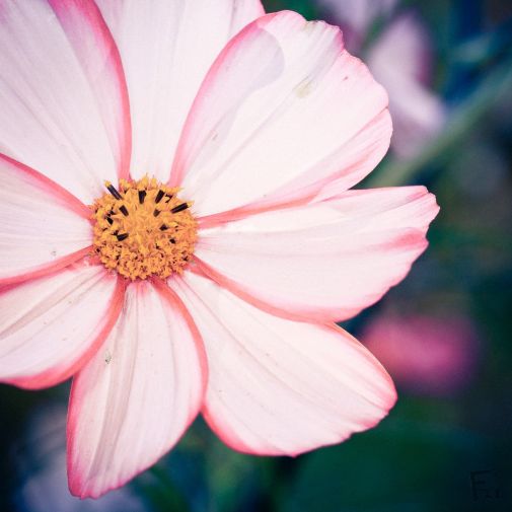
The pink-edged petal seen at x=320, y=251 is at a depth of 15.3 centimetres.
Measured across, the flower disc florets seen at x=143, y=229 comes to 1.4 centimetres.
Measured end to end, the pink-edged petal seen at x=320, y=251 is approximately 3.3 centimetres.
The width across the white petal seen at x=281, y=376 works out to 2.1 centimetres.
